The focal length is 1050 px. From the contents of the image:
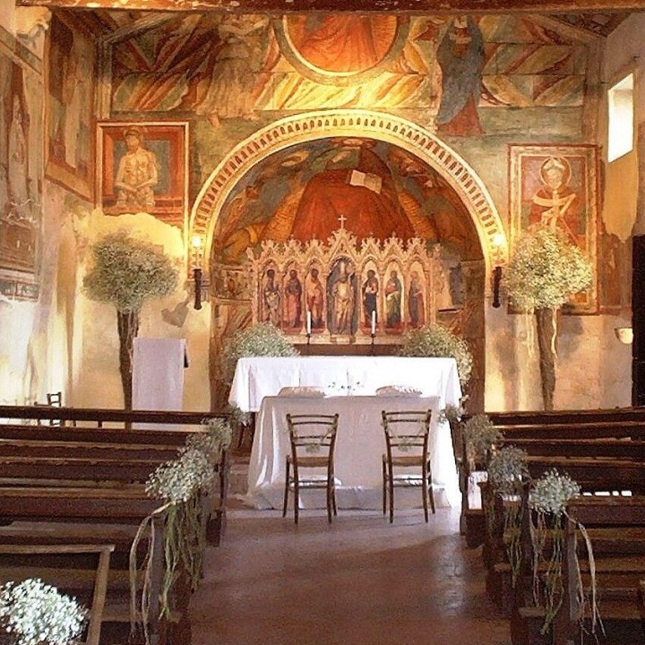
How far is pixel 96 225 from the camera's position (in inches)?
570

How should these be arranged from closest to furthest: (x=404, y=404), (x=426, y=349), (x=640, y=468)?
(x=640, y=468) < (x=404, y=404) < (x=426, y=349)

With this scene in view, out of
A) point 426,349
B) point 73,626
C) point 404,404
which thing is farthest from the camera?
point 426,349

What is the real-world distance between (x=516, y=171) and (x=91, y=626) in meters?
11.9

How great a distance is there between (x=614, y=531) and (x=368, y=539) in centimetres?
347

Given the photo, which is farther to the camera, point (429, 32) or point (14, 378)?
point (429, 32)

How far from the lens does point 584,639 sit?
5.06m

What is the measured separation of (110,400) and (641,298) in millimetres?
7150

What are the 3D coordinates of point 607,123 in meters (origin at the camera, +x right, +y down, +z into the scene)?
(3.87, -2.71, 14.27)

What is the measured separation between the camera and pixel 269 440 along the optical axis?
34.0ft

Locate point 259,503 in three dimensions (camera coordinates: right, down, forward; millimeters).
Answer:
(-611, 1746, 10217)

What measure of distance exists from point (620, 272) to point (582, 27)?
3400mm

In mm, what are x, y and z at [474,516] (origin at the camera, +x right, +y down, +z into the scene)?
(1194, 1524, 8288)

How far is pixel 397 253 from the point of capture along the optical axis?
1557 centimetres

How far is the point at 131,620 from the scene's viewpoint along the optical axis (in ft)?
15.8

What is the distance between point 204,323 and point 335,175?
139 inches

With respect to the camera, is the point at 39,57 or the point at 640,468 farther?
the point at 39,57

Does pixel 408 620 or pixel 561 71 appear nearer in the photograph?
pixel 408 620

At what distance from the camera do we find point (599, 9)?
36.8 feet

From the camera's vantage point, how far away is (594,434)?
25.6ft

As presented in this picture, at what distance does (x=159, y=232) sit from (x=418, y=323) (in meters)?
3.99

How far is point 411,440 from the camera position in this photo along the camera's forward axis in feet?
34.0

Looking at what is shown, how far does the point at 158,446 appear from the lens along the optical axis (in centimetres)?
717
